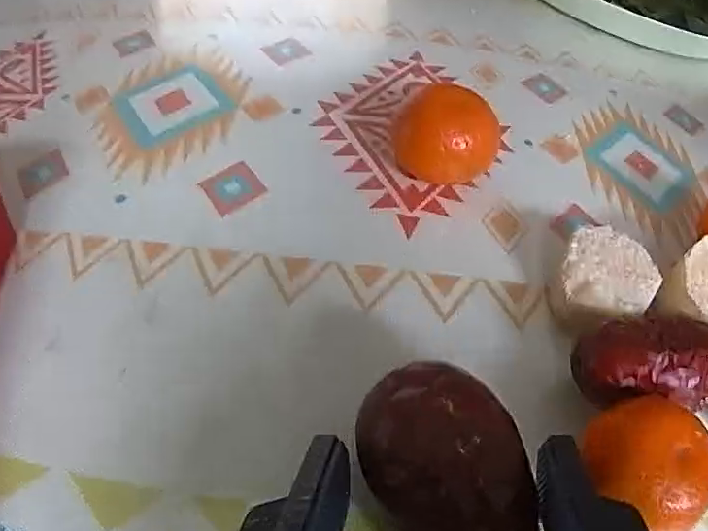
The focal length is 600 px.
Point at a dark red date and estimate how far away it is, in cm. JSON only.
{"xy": [447, 482], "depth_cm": 10.5}
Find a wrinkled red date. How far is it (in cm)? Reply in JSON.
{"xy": [656, 361], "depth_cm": 13.5}
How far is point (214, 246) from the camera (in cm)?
16.1
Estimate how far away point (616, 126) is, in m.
0.24
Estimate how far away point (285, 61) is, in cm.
22.7
